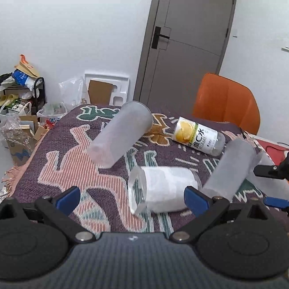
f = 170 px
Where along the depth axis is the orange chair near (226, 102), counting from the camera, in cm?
roughly 78.1 cm
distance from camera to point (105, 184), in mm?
roughly 251 mm
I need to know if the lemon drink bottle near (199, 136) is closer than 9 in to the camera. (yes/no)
no
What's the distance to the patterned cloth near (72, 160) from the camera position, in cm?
roughly 28.0 cm
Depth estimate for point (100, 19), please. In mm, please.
roughly 1132 mm
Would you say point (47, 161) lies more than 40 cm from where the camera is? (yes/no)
no
